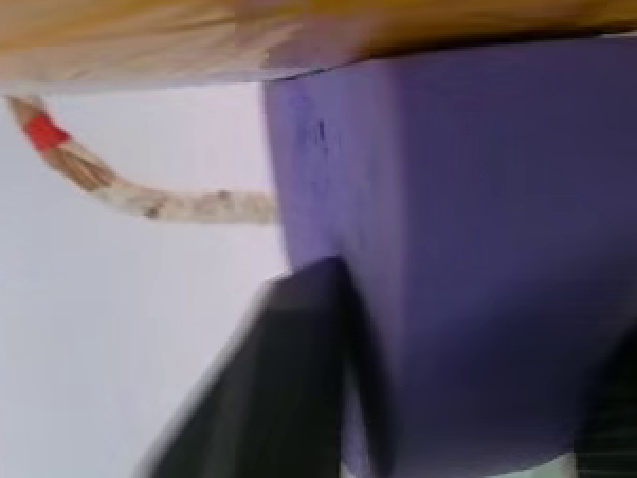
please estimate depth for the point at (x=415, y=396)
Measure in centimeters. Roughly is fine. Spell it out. Eight centimetres
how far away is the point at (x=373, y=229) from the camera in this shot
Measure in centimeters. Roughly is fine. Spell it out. Seven centimetres
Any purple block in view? Yes
